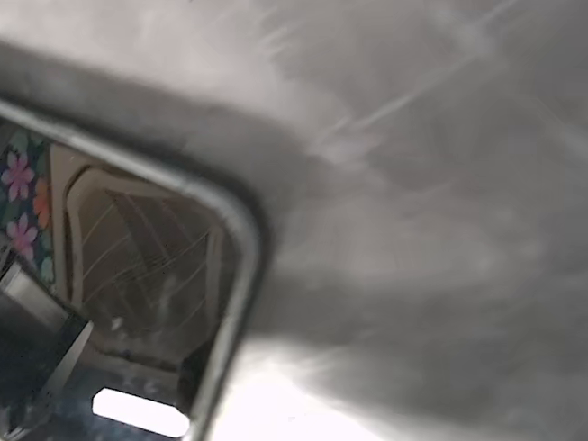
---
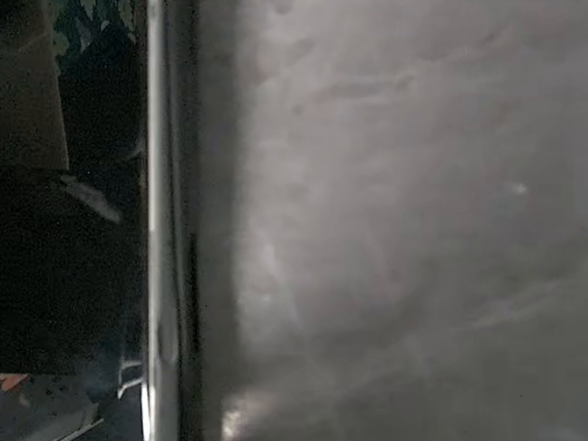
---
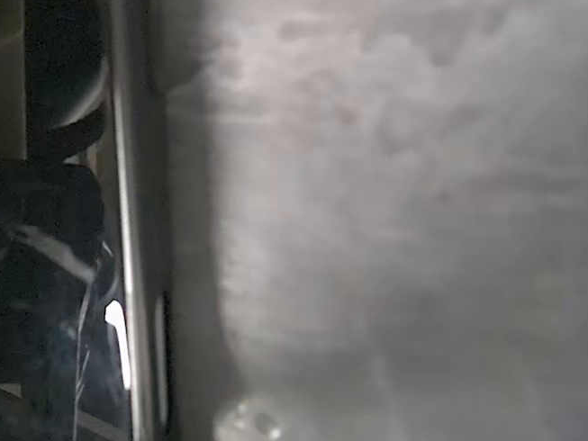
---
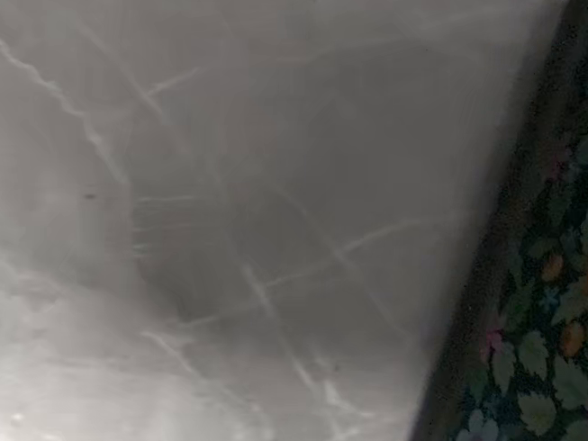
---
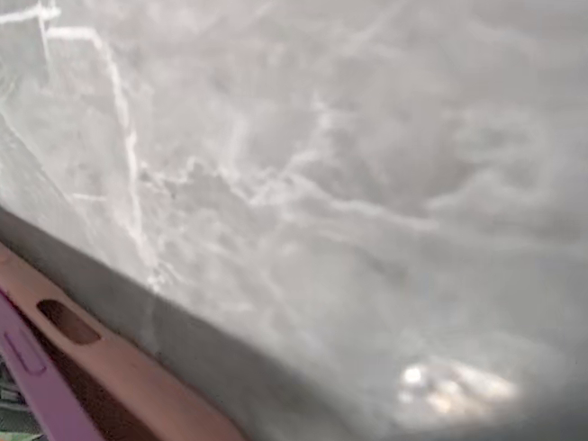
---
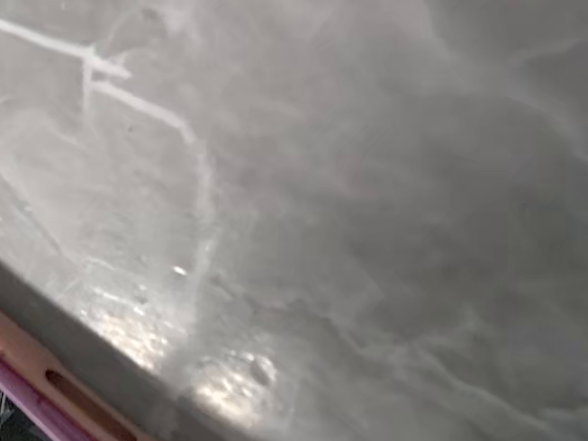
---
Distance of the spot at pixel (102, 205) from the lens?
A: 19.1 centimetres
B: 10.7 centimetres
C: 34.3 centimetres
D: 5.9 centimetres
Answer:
B
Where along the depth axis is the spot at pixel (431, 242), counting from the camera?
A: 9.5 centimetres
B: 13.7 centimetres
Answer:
A
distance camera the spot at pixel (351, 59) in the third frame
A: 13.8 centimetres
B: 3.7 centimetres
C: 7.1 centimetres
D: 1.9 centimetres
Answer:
C
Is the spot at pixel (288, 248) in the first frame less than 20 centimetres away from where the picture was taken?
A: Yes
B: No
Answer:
A
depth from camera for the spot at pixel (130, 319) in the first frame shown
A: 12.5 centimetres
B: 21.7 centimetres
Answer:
A
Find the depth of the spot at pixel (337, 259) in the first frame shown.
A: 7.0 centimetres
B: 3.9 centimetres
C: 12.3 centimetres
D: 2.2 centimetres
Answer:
C
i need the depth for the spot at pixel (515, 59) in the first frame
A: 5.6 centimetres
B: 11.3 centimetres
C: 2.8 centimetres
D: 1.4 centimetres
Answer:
B
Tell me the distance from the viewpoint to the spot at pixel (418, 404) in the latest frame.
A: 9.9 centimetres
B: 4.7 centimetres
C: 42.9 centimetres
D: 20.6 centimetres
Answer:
A
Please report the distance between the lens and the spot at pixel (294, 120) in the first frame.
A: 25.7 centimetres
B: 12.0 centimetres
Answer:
B
